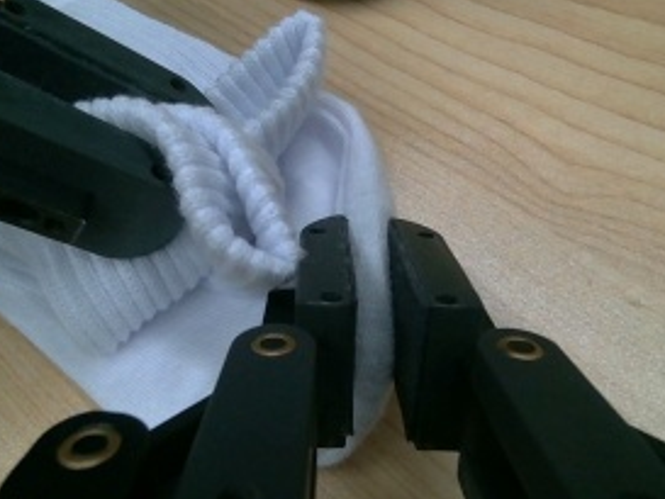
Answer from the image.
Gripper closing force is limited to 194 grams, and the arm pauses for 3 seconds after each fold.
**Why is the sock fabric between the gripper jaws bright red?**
It isn't red; it's white.

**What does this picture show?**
Black gripper jaws are around the edge of white sock fabric on a wood-grain surface, with another black gripper part reaching in from the left.

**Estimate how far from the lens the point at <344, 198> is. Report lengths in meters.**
Approx. 0.113 meters

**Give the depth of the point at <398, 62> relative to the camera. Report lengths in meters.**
Approx. 0.148 meters

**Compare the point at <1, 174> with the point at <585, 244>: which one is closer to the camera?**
The point at <1, 174>

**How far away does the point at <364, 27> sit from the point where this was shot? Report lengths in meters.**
Approx. 0.155 meters

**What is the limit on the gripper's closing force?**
194 grams

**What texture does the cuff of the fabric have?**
The cuff has a ribbed knit texture with raised ridges.

